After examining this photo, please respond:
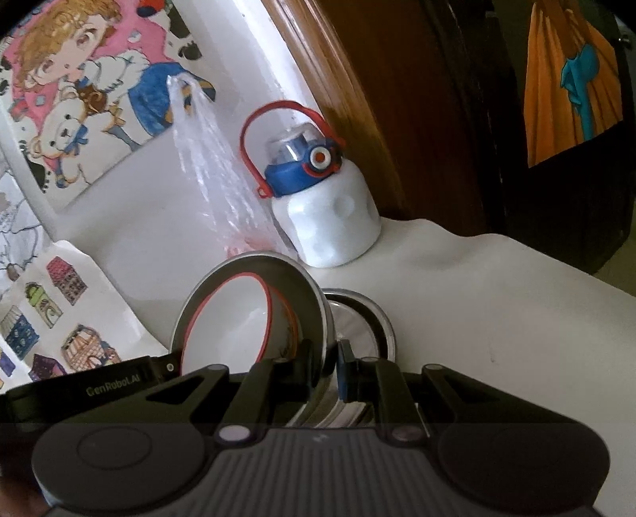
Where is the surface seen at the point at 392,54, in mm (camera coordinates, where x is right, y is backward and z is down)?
(90, -286, -280)

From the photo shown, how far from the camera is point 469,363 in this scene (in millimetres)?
187

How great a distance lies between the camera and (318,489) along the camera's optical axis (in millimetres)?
40

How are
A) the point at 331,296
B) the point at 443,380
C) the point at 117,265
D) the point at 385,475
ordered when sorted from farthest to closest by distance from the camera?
the point at 117,265
the point at 331,296
the point at 443,380
the point at 385,475

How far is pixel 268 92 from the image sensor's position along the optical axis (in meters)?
0.355

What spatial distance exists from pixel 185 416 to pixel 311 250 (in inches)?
11.07

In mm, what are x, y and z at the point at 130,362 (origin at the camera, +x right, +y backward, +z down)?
(-127, -160, 58)

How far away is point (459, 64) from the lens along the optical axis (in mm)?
341

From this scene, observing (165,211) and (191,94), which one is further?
(165,211)

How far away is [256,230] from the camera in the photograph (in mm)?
302

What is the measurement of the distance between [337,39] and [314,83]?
2.82 inches

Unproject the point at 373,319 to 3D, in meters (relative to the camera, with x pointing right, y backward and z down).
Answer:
(0.040, -0.224, 0.034)

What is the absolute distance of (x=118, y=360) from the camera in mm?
324

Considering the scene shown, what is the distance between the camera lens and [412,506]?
0.113ft

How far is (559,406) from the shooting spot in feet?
0.421

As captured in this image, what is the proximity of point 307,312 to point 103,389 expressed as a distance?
0.142 meters

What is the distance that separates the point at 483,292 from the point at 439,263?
61 millimetres

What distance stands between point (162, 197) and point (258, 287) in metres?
0.254

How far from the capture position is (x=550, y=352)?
157 millimetres

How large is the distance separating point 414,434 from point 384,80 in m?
0.365

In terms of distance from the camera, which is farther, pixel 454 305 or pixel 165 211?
pixel 165 211

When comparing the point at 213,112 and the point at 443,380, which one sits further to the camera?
the point at 213,112

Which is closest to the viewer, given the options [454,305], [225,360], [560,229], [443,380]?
[443,380]
